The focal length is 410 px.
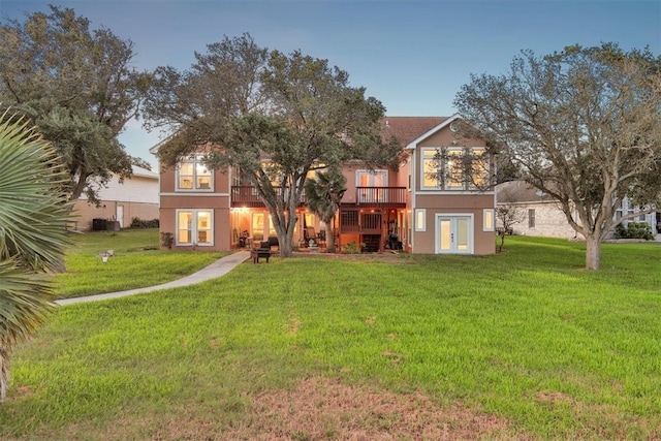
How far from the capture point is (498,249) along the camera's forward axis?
21.9m

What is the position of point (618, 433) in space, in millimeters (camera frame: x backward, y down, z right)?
(-3527, 1846, 2496)

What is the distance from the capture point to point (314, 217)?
25.1 metres

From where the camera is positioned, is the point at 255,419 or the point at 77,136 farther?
the point at 77,136

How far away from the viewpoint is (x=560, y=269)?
1466cm

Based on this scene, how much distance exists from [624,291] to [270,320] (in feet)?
29.3

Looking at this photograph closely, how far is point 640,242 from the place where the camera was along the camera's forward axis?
1122 inches

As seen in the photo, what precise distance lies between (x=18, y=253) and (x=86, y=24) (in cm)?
1369

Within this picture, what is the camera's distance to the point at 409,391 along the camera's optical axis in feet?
14.1

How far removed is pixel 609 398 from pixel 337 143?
41.1 feet

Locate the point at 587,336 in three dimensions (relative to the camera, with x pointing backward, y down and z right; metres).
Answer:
(-6.29, 1.79, 3.97)

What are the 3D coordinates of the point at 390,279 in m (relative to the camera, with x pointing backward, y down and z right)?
(-11.93, 1.73, 1.77)

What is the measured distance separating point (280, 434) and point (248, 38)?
1533cm

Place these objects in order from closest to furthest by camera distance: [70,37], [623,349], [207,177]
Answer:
[623,349] → [70,37] → [207,177]

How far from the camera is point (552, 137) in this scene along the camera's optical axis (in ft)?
45.8

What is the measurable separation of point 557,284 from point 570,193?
17.3ft

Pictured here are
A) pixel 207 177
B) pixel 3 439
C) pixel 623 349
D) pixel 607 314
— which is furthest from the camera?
pixel 207 177

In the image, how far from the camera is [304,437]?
137 inches

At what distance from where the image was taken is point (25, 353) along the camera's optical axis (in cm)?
550

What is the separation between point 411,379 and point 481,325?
2.75 meters

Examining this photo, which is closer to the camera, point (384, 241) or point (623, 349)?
point (623, 349)

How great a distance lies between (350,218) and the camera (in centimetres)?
2142

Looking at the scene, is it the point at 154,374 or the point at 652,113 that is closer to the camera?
the point at 154,374
